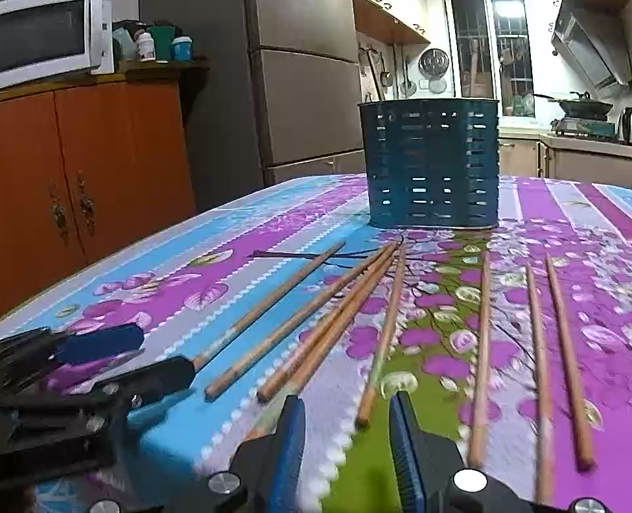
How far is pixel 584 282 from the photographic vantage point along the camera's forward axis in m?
0.25

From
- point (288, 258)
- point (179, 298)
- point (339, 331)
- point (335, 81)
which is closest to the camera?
point (339, 331)

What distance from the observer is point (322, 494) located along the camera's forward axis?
12.3 centimetres

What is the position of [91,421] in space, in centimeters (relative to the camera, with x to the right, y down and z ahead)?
(-8.6, 5.8, 12.2)

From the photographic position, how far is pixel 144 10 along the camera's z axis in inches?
47.95

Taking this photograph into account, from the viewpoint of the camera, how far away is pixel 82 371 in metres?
0.22

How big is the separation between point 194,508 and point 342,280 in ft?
0.79

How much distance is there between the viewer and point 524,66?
3009 mm

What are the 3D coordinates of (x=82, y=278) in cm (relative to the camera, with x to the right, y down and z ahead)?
(-29.3, 1.7, 43.8)

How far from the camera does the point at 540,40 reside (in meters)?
2.78

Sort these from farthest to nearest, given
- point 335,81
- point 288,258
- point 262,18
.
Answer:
point 335,81 > point 262,18 > point 288,258

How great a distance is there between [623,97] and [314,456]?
8.624 feet

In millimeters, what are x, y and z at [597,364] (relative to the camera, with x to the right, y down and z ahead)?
(145, 51, 162)

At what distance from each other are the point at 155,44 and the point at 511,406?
119.1 centimetres

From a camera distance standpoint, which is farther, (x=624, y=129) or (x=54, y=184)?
(x=624, y=129)

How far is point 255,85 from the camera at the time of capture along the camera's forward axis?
1.04 metres

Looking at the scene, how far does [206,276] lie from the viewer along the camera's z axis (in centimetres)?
36.3

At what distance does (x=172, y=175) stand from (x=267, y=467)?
1.13 metres

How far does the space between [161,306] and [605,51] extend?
248.4 centimetres

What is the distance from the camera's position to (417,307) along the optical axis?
25.1 cm

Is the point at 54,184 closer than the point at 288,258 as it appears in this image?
No

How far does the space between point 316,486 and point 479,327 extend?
0.441 feet

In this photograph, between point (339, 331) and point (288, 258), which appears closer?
point (339, 331)
